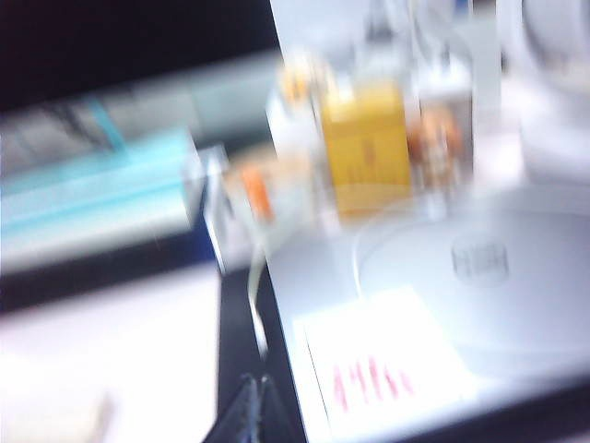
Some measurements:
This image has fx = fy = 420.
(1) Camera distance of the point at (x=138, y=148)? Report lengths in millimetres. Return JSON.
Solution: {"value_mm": 562}
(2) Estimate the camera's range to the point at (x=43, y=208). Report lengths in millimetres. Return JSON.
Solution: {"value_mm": 441}
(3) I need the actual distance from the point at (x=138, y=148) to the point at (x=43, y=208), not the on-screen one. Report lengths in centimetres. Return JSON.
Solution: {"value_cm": 15.6}
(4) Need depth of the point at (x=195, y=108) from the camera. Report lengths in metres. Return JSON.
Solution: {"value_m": 0.657}
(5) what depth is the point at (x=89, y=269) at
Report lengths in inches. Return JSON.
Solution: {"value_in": 17.4}
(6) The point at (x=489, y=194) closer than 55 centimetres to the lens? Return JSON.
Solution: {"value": true}
